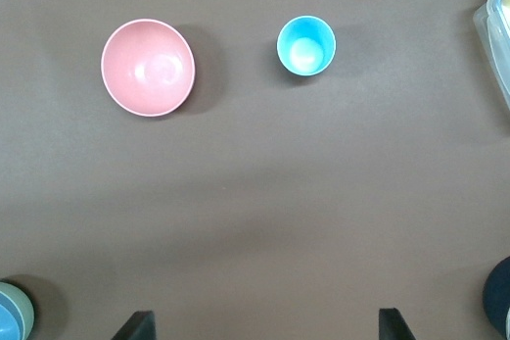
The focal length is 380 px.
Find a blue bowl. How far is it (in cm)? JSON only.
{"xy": [305, 42], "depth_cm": 55.9}
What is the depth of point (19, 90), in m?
0.598
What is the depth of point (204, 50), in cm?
57.5
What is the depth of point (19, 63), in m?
0.591
